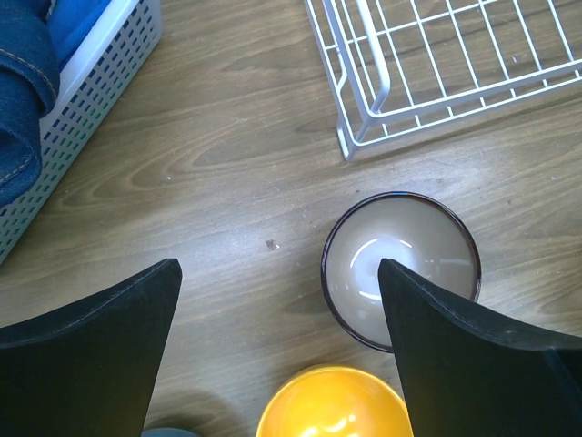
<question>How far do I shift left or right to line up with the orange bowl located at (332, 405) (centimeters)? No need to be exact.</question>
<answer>4 right</answer>
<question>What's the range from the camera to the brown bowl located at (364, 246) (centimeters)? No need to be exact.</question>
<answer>31</answer>
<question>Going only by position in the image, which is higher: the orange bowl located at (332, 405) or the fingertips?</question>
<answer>the fingertips</answer>
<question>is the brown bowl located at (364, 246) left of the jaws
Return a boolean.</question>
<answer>false</answer>
